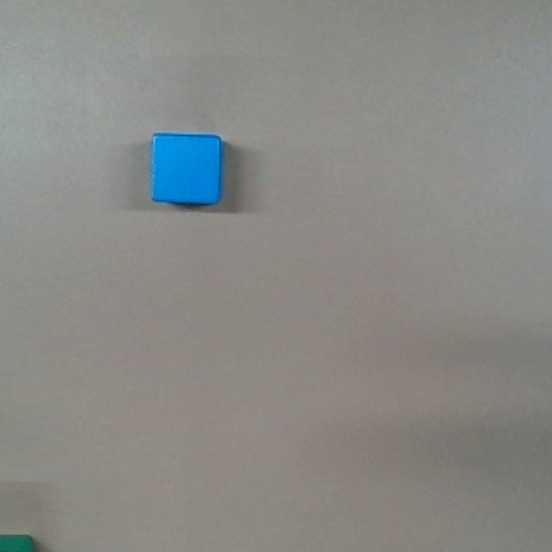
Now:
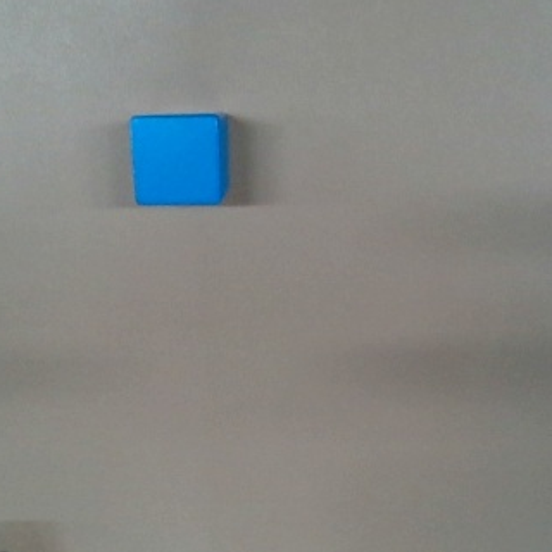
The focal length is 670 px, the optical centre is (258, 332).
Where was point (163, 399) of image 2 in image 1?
[156, 372]
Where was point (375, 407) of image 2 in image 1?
[331, 384]
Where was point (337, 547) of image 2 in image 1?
[297, 510]
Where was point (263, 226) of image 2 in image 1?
[247, 230]
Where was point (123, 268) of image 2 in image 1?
[132, 259]
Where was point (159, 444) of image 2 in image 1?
[151, 412]
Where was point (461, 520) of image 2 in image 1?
[401, 486]
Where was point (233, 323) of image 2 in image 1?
[219, 309]
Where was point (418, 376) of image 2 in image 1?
[366, 359]
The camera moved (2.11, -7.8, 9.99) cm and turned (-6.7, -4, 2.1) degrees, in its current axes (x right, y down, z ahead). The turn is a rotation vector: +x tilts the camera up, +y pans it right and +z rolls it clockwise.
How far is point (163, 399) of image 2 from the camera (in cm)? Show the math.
Same point in image 1: (156, 372)
Lens distortion: small
With the camera's turn undone = (156, 372) rotated by (6.7, 4, -2.1) degrees = (204, 296)
Disparity in y = 296 - 399 = -103 px
Pixels from centre = 296 - 332 = -36 px
Depth = (focal length * move down - pixels from centre * move ahead) / disparity = (670 * (-7.8) - (-36) * 9.99) / (-103) = (-5226 - (-359.64)) / (-103) = -4866.36 / (-103) = 47.2 cm
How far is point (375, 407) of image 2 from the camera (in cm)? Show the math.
Same point in image 1: (331, 384)
Lens distortion: small
With the camera's turn undone = (331, 384) rotated by (6.7, 4, -2.1) degrees = (379, 302)
Disparity in y = 302 - 407 = -105 px
Pixels from centre = 302 - 332 = -30 px
Depth = (focal length * move down - pixels from centre * move ahead) / disparity = (670 * (-7.8) - (-30) * 9.99) / (-105) = (-5226 - (-299.7)) / (-105) = -4926.3 / (-105) = 46.9 cm
